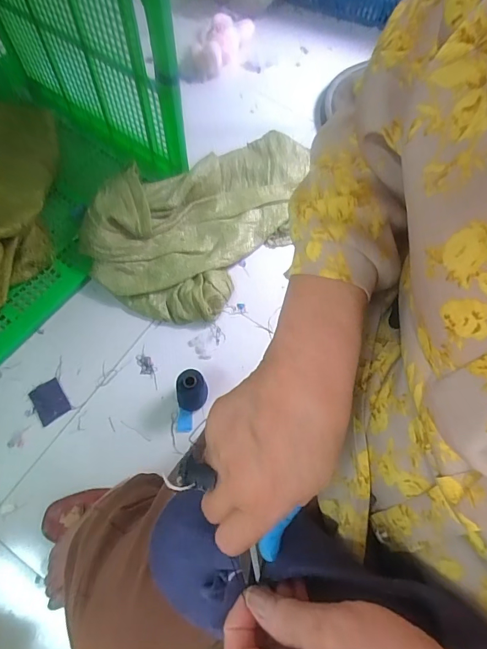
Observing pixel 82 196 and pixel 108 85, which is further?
pixel 82 196

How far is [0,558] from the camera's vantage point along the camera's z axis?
71.1 cm

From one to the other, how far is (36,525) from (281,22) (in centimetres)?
153.1

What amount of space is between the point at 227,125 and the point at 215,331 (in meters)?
0.68

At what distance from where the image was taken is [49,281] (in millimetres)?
905

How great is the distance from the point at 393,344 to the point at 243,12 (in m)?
1.45

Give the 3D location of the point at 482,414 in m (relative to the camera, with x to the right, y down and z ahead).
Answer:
(0.109, 0.041, 0.185)

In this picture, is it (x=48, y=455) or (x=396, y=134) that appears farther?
(x=48, y=455)

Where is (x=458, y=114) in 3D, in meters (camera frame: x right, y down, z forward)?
(0.098, -0.095, 0.184)

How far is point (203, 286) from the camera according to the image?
86.6cm

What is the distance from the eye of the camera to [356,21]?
127.8 cm

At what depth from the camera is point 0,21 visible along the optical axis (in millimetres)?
949

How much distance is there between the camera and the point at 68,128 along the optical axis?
1.01m

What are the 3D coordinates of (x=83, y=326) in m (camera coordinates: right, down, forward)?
(-0.341, 0.004, 0.860)

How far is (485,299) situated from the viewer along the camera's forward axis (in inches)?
7.14

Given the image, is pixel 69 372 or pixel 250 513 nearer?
pixel 250 513

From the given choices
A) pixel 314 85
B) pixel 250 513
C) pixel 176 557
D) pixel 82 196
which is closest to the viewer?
pixel 250 513

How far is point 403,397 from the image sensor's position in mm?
294

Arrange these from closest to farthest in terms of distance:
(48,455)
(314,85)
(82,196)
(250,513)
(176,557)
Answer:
(250,513)
(176,557)
(48,455)
(82,196)
(314,85)

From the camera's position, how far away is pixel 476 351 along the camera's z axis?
191mm

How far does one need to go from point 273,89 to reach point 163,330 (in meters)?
0.84

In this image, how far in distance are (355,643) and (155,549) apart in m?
0.14

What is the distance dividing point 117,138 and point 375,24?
0.93 meters
